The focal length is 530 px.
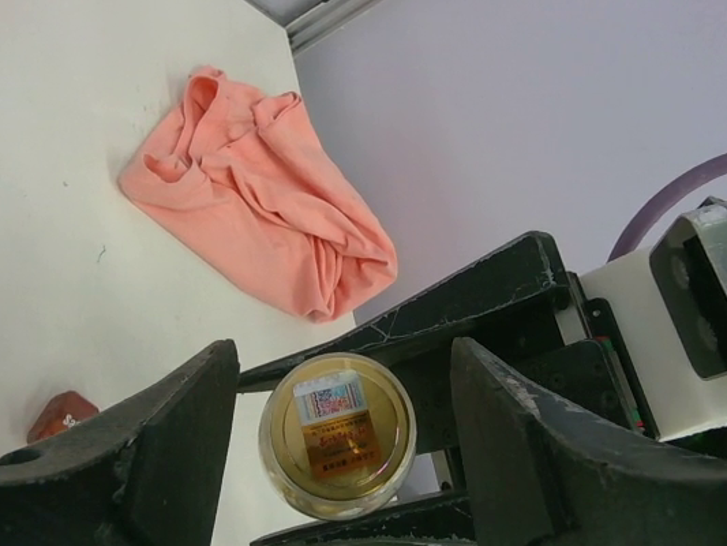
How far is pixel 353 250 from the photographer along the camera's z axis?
630mm

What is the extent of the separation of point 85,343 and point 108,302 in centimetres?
3.9

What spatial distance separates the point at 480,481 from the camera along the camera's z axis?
110mm

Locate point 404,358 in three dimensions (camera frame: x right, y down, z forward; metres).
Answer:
(0.015, 0.032, 0.201)

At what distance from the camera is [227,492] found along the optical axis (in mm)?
445

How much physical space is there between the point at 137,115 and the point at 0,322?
239 millimetres

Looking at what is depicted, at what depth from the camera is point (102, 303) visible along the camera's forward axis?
399 millimetres

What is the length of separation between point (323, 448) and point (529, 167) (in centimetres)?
58.9

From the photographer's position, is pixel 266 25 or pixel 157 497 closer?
pixel 157 497

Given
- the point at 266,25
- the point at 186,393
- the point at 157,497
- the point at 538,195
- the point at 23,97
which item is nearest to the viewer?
the point at 157,497

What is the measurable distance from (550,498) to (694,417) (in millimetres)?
116

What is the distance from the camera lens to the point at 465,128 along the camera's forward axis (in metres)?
0.719

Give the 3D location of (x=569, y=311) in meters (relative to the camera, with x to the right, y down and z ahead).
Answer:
(0.069, 0.013, 0.181)

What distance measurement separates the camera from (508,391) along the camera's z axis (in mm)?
102

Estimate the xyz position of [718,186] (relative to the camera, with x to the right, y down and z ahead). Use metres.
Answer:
(0.381, -0.093, 0.576)

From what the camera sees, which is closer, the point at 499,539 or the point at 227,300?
the point at 499,539

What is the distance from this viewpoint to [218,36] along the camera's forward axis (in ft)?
2.117

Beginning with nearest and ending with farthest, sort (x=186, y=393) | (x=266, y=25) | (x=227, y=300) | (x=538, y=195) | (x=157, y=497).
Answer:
(x=157, y=497), (x=186, y=393), (x=227, y=300), (x=538, y=195), (x=266, y=25)

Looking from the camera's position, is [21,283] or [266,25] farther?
[266,25]

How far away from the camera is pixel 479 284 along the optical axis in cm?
18.2

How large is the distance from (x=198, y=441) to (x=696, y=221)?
13.1cm

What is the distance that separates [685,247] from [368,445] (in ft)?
0.344

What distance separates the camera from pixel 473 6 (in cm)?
72.2
